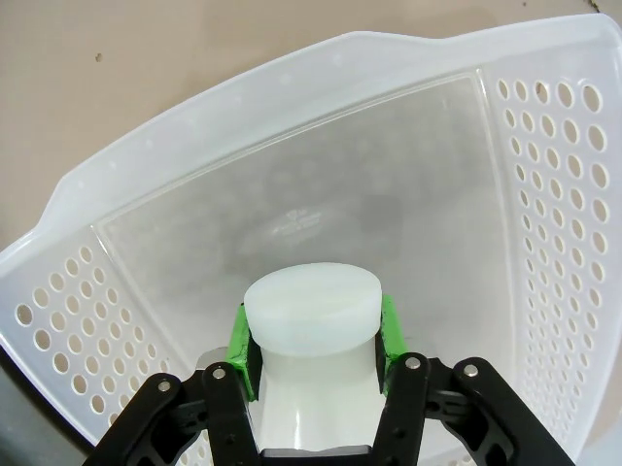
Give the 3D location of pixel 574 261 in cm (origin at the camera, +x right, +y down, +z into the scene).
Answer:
(10.0, 0.8, 10.8)

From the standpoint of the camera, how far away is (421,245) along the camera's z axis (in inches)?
6.10

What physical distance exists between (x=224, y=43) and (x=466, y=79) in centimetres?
9.6

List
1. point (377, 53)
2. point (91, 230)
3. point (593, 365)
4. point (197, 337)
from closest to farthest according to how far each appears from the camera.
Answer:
point (377, 53) < point (593, 365) < point (91, 230) < point (197, 337)

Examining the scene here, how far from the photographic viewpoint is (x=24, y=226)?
144 millimetres

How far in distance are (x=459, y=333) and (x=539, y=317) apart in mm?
46

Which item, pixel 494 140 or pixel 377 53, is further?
pixel 494 140

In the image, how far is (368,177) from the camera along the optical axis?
142 mm

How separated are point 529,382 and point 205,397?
0.20 metres

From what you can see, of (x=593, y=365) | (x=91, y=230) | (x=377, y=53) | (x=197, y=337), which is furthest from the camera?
(x=197, y=337)

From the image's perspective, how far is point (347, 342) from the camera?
118mm

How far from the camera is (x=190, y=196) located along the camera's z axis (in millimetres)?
142

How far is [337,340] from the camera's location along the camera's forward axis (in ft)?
0.38

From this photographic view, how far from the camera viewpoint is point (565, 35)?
60 millimetres

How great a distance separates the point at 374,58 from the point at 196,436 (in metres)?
0.12

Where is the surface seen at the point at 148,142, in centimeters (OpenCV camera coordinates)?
(-3.2, -1.9, 6.2)

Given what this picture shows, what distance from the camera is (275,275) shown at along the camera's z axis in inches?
5.57

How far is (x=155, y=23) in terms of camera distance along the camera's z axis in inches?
4.37

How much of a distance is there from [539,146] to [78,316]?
0.19 meters

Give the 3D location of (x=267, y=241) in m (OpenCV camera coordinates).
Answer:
(-0.019, 0.000, 0.152)

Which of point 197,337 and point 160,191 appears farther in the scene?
point 197,337

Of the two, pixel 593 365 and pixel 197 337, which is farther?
pixel 197 337

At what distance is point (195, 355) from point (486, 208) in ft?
0.54
